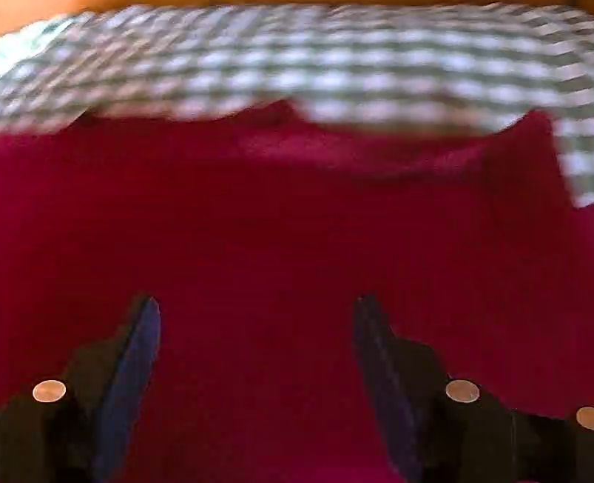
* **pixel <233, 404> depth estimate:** 150 millimetres
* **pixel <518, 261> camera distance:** 177 millimetres
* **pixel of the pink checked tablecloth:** Not found
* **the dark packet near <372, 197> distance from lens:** Dark packet not visible
